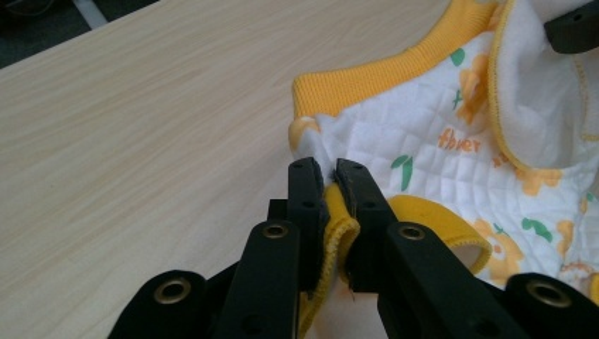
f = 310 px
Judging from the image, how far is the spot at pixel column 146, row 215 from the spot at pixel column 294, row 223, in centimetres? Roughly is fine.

17 centimetres.

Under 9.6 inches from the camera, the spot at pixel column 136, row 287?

Yes.

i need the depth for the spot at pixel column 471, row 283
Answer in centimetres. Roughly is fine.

5 centimetres.

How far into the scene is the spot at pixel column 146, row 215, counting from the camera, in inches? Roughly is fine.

8 inches.

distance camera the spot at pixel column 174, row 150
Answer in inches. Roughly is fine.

9 inches.

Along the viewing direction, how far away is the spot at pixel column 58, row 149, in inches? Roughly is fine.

9 inches.

